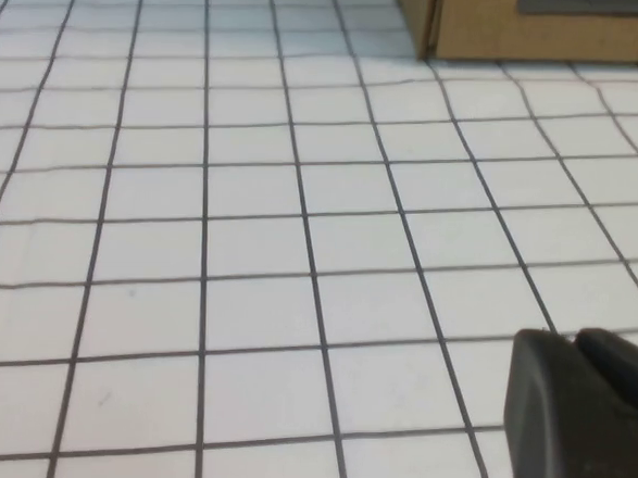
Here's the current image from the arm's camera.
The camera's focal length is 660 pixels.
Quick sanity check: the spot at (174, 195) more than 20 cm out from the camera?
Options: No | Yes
Yes
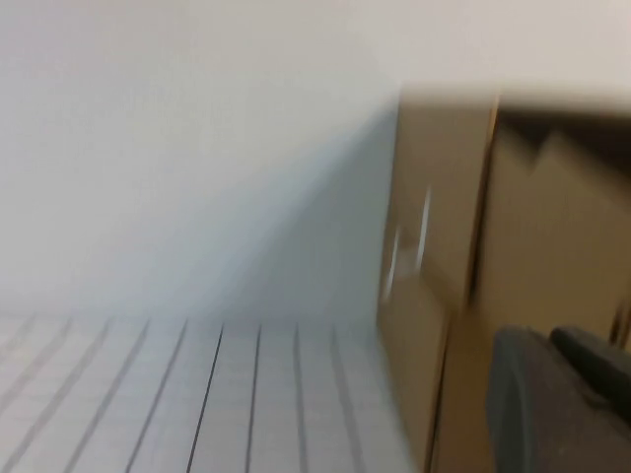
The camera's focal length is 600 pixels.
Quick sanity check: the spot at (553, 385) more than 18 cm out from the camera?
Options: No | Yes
No
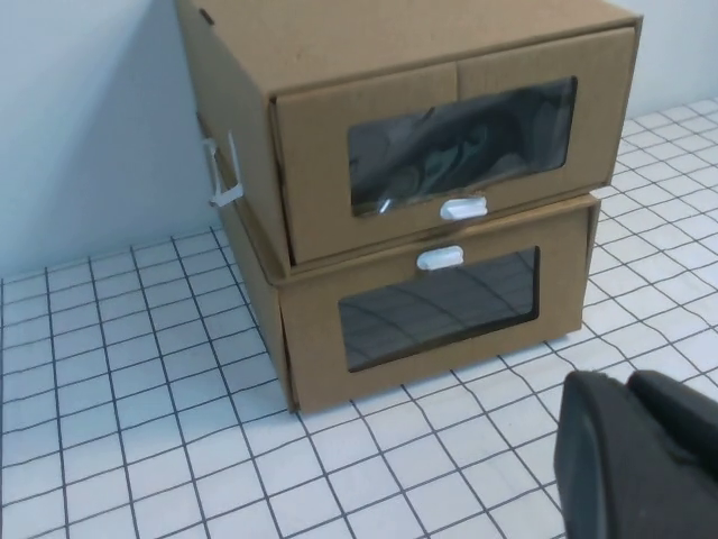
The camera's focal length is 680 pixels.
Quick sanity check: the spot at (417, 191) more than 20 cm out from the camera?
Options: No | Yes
Yes
